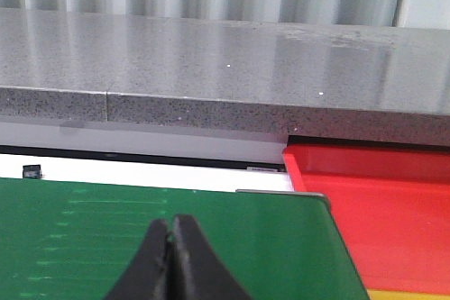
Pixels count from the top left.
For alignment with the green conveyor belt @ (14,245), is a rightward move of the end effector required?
No.
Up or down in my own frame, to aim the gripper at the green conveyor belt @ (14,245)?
Down.
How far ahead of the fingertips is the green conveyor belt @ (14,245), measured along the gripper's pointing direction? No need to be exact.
Around 16 cm.
